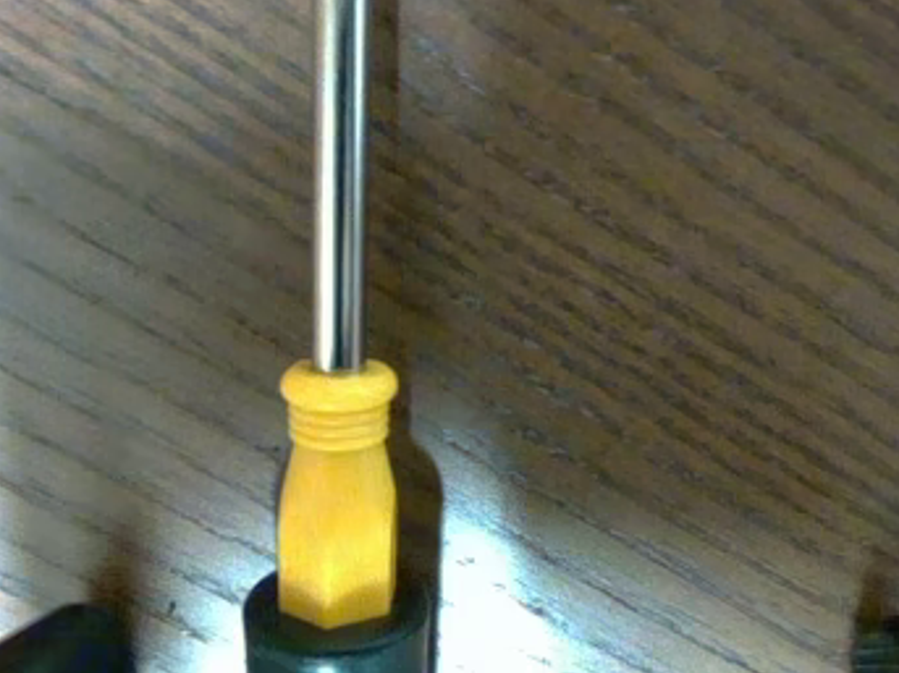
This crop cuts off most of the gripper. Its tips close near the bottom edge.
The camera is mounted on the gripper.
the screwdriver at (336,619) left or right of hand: left
